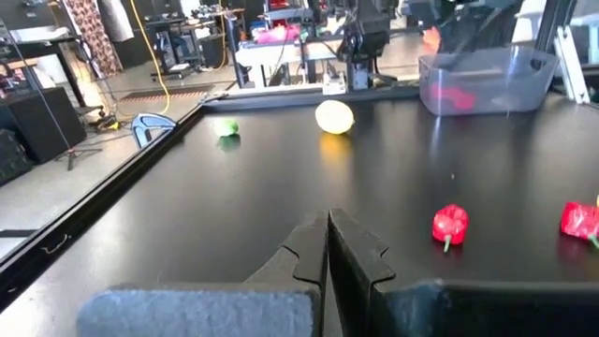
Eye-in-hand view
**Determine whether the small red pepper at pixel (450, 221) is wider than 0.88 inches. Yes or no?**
Yes

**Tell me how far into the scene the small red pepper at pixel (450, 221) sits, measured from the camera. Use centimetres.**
26.2 centimetres

